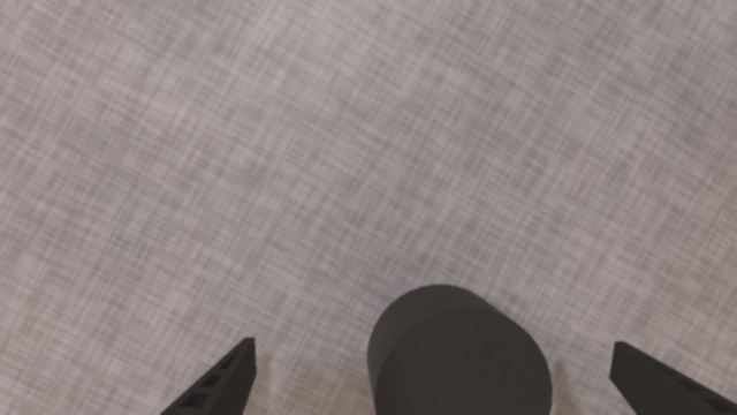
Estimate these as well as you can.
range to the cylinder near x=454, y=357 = 5.2 inches.
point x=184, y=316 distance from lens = 6.3 inches.
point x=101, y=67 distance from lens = 6.1 inches.
